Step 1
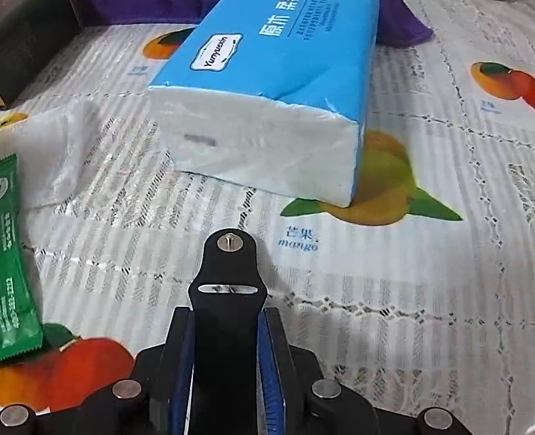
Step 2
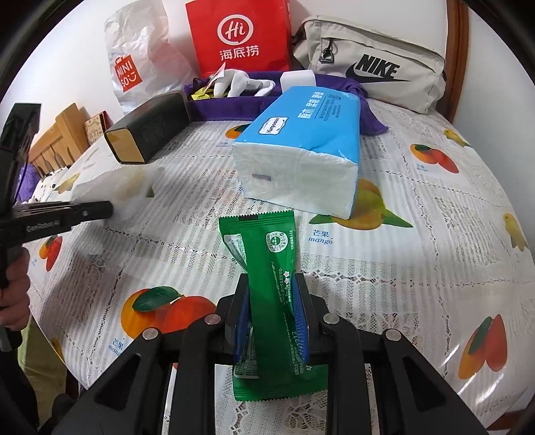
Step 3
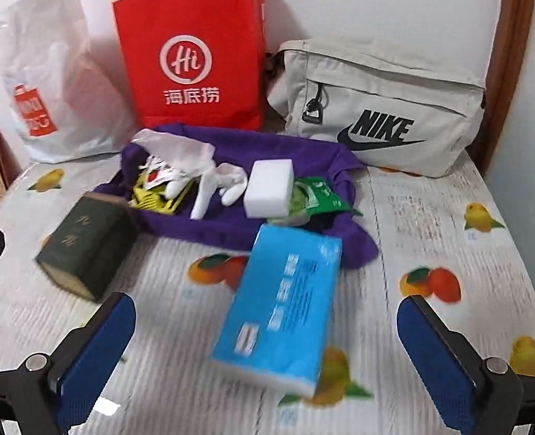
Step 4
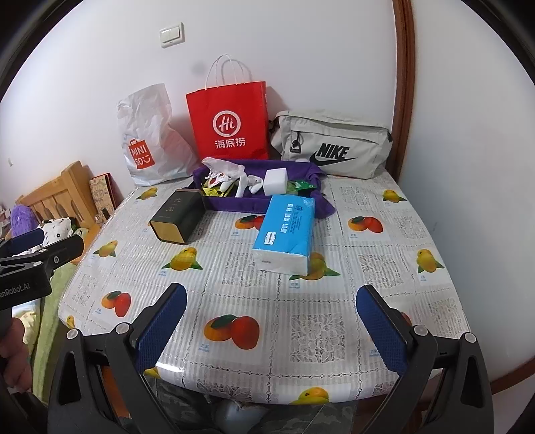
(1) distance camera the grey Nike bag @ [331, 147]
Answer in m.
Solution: 0.538
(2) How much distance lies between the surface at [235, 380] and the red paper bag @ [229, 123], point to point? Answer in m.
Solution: 0.620
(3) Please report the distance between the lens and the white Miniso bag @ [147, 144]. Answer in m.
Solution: 0.493
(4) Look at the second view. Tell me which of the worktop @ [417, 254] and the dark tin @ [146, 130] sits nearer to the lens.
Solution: worktop
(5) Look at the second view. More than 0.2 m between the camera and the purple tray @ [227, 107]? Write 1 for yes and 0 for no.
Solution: 1
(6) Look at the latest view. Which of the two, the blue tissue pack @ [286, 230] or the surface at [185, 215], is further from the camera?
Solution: surface at [185, 215]
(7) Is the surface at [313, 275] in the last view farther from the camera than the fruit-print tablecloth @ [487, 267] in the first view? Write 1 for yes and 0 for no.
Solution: 1
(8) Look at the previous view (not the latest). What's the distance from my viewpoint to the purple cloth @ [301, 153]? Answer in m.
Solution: 0.497
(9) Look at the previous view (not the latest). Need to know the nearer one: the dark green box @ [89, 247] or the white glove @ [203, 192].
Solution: dark green box
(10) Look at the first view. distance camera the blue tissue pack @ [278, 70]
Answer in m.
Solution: 0.137
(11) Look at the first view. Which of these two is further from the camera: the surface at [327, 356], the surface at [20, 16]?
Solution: surface at [20, 16]
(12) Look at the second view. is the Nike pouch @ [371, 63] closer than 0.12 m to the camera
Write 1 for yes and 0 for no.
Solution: 0
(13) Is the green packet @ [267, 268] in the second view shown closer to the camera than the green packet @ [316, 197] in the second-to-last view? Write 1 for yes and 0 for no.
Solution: 1
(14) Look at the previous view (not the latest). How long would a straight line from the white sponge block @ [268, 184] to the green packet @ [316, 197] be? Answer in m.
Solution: 0.064
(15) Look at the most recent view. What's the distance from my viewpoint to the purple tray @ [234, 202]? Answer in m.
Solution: 0.467
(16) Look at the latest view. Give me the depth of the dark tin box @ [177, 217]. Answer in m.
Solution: 0.383
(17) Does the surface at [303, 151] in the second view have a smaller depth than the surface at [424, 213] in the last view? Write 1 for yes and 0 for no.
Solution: 1
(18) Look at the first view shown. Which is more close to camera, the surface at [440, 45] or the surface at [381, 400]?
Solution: surface at [381, 400]
